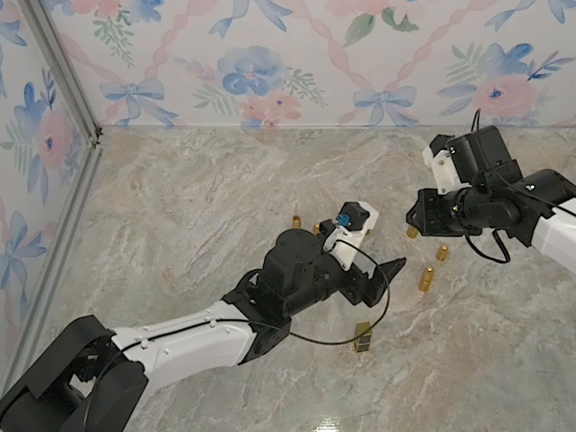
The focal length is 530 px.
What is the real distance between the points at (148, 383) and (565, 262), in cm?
43.1
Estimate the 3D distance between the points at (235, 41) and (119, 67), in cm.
26.7
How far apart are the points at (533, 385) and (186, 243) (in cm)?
67.5
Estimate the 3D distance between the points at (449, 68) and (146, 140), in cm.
70.4
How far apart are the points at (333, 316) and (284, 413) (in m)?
0.182
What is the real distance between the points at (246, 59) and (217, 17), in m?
0.113
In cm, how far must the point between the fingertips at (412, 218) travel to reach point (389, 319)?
21.4
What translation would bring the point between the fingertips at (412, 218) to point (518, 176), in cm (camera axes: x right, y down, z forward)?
9.3, -6.4, -19.6
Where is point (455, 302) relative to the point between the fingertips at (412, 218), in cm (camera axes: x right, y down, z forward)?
10.2, 16.3, 12.3
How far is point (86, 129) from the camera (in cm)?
123.8
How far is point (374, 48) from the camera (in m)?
1.100
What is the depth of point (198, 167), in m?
1.169
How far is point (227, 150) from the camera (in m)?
1.196
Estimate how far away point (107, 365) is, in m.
0.487
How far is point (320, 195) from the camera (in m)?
1.117
